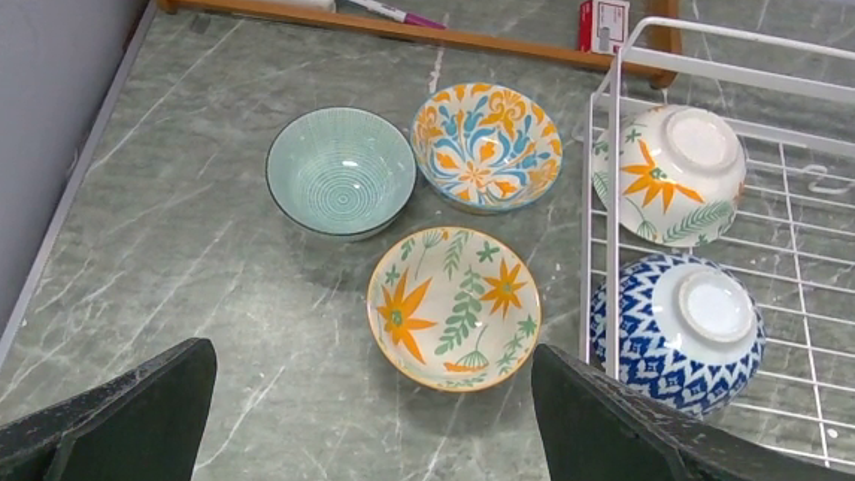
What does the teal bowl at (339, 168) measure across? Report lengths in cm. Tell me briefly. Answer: I'd put it at 11.1cm.
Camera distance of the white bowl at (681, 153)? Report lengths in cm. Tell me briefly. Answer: About 41.3cm from the camera.
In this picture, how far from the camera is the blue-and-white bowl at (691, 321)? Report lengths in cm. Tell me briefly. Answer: Estimated at 35.9cm.
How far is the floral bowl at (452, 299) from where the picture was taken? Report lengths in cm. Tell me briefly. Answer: Depth: 44.9cm.
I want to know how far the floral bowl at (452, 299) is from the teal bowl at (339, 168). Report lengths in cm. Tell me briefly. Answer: Straight line: 13.8cm.
